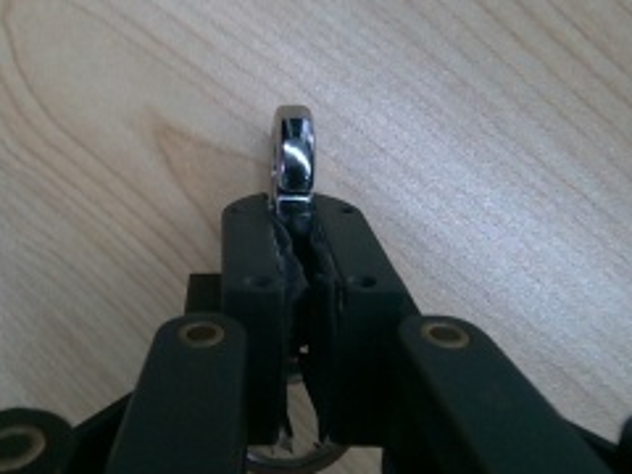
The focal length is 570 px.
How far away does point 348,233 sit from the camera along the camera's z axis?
0.086 meters

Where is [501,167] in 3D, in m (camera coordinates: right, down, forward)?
(0.036, -0.014, 0.119)

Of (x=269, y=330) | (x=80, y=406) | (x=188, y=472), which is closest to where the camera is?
(x=188, y=472)

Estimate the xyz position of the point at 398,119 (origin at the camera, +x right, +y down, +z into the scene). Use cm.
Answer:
(1.6, -2.3, 11.6)

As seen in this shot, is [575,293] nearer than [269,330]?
No

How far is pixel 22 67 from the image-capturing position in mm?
107

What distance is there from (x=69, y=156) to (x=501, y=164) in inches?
3.38

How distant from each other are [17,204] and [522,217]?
10.0 centimetres

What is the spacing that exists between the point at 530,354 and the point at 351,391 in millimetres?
52

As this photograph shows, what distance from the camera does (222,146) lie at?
111 mm

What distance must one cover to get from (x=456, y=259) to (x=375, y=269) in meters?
0.042

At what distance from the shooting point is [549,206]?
0.120 m

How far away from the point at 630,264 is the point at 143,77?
0.339 feet

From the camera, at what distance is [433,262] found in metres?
0.116

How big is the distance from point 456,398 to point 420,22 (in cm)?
8.1

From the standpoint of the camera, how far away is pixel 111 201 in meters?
0.108

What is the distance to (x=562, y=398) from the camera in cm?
11.9

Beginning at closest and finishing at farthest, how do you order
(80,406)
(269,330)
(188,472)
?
(188,472) → (269,330) → (80,406)

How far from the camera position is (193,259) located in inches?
4.32

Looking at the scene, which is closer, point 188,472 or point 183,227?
point 188,472

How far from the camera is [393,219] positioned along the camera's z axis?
0.116 m

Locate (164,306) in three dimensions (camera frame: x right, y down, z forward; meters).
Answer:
(-0.029, 0.014, 0.109)

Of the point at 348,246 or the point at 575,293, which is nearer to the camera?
the point at 348,246
